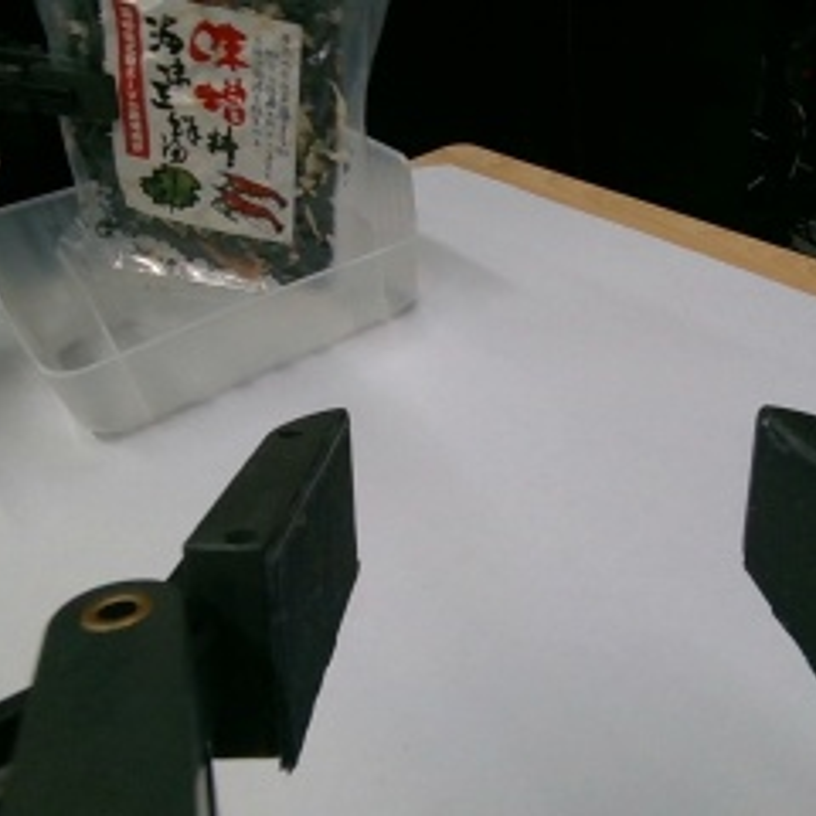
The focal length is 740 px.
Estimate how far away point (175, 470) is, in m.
0.374
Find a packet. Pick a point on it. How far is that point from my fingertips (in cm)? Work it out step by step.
Where the fingertips would meet: at (546, 451), depth ≈ 11.2 cm
Packet: at (212, 178), depth ≈ 40.5 cm
Ahead = object depth - fingertip depth = 40.5 - 11.2 = 29.3 cm
Right of the fingertips ≈ -16.0 cm
Down from the fingertips ≈ -13.2 cm
Distance = sqrt(ahead^2 + right^2 + down^2) = sqrt(29.3^2 + (-16.0)^2 + (-13.2)^2) = 35.9 cm
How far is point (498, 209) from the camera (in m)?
0.585
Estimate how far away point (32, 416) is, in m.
0.421
